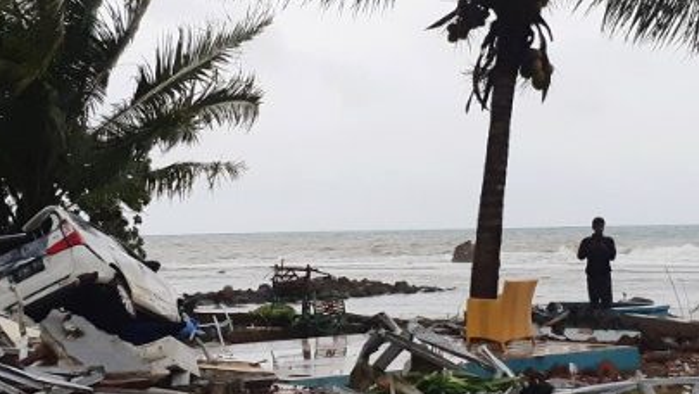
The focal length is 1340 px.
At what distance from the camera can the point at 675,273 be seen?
43.2 meters

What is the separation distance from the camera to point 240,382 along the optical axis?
9490 millimetres

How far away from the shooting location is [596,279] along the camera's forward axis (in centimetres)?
1648

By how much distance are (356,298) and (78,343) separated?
23241mm

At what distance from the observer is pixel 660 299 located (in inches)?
1273

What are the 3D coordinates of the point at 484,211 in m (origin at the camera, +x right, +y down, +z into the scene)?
(1.54, 0.17, 15.24)

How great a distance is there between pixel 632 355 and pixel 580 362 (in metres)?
0.54

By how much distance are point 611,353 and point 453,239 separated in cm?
6037

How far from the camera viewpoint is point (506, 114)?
15.1 m

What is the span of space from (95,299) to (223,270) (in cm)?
4285

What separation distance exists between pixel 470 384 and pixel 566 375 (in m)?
3.47

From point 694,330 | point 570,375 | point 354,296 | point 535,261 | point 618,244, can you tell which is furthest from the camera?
point 618,244

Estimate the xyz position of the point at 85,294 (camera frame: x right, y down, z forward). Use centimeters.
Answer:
(-206, 77, 1065)

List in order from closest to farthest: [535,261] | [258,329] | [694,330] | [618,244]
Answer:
[694,330]
[258,329]
[535,261]
[618,244]

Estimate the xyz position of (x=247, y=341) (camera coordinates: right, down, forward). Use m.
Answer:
(-1.26, 1.79, 16.73)

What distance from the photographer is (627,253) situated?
5811cm

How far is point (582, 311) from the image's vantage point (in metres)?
16.4

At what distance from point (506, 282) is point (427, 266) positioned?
131 feet

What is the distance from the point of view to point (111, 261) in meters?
10.8

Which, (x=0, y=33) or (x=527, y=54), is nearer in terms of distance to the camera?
(x=527, y=54)

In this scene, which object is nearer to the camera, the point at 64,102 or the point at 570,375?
the point at 570,375

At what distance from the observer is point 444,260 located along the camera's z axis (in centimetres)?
5674

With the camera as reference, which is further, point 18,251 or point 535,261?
point 535,261
